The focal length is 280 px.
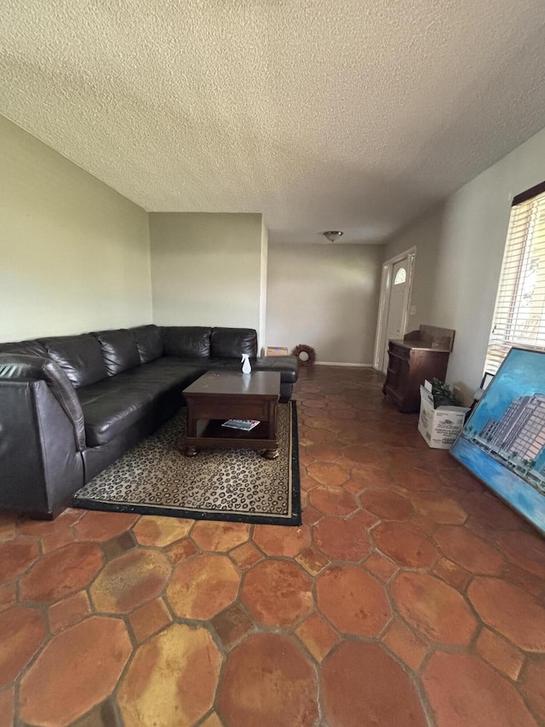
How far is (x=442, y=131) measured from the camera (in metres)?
1.90

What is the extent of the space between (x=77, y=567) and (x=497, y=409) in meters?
2.64

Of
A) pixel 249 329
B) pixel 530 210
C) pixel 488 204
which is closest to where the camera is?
pixel 530 210

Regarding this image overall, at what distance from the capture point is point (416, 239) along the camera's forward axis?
3.79 metres

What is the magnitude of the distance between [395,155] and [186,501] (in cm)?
293

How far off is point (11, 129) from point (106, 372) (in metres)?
1.87

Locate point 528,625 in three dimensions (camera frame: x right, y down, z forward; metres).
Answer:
(0.96, 0.98, 1.04)

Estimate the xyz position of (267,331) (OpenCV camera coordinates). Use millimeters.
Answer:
(-98, -661, 5852)

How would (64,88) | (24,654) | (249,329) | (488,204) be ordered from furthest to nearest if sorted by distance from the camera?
(249,329), (488,204), (64,88), (24,654)

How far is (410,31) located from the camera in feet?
4.02

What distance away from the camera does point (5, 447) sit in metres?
1.36

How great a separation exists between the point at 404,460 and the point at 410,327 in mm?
2362

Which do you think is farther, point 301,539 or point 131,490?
point 131,490

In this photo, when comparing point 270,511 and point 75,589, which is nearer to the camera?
point 75,589

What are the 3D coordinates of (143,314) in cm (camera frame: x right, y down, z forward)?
(-180, -68, 390)

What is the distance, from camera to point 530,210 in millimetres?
2018

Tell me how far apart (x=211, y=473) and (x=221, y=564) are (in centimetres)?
69

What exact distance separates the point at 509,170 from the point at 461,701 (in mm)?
3081

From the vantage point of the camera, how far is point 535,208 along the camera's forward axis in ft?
6.47

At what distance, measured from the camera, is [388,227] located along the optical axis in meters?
4.21

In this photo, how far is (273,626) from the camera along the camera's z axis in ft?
3.32

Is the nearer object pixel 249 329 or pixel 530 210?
pixel 530 210

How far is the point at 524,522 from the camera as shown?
1.55 m
